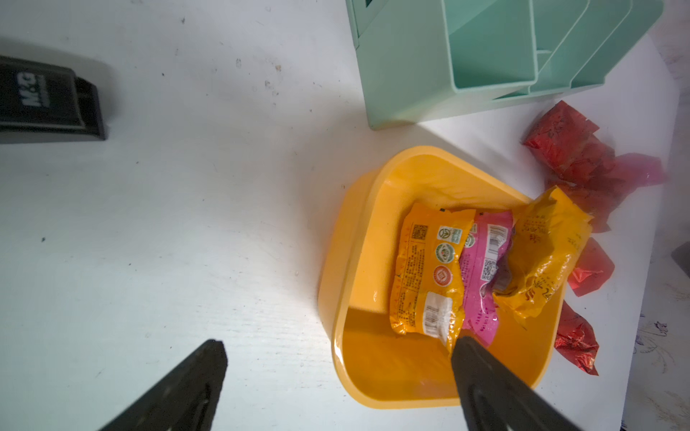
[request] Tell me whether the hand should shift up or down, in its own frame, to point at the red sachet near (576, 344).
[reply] Down.
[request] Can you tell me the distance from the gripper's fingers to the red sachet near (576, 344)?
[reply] Approx. 0.402 meters.
